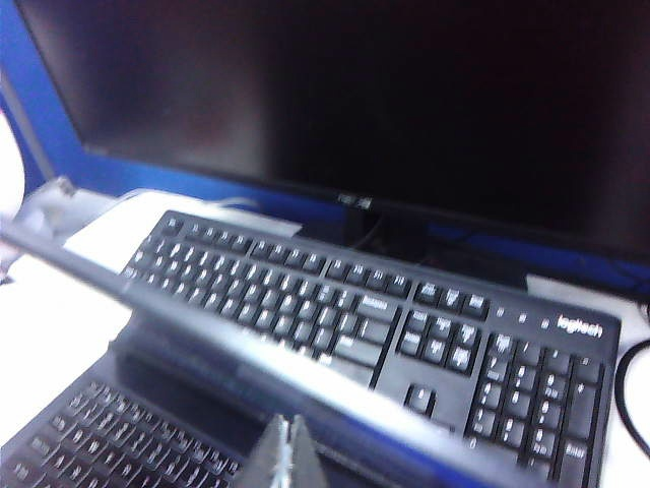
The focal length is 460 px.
The monitor at (498, 116) is the target. How far do I shift sideways and vertically to align?
[a] 10 centimeters to the right, then 1 centimeter up
[b] 10 centimeters to the left, then 1 centimeter up
a

Along the gripper's forward direction, how far do the fingertips have left to the monitor at (498, 116)?
[a] 30 centimeters
[b] 44 centimeters
[c] 20 centimeters
[d] 65 centimeters
c

Along the line the hand is pointing, how far ahead of the fingertips does the separate black keyboard at (509, 368) lie?
[a] 18 centimeters
[b] 12 centimeters
[c] 26 centimeters
[d] 8 centimeters
a

Side offset from my fingertips to the separate black keyboard at (509, 368)?
[a] 13 centimeters to the left
[b] 13 centimeters to the right
b

